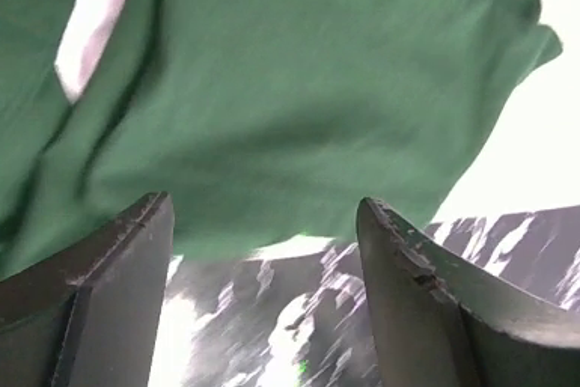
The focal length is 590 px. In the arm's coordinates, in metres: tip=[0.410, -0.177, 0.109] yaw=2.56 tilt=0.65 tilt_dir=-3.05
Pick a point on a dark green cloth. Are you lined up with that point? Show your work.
Dark green cloth: pixel (327, 33)
Spot straight below the gripper: (140, 88)
Offset right in the picture ≈ 0.076 m
Offset up in the picture ≈ 0.013 m
Picture right, in the arm's axes = (cos(yaw), sin(yaw)) = (cos(2.56), sin(2.56)) = (-0.836, 0.549)
Picture up, in the arm's axes = (-sin(yaw), cos(yaw)) = (-0.549, -0.836)
Move = offset right · picture right + offset up · picture up = 0.076 · (-0.836, 0.549) + 0.013 · (-0.549, -0.836) = (-0.071, 0.031) m
Target = tip + move = (0.410, -0.177) + (-0.071, 0.031) = (0.339, -0.146) m
Length of the move = √((-0.071)² + 0.031²) = 0.077 m
Lined up (within 0.02 m)? 0.077 ≥ 0.02, so no
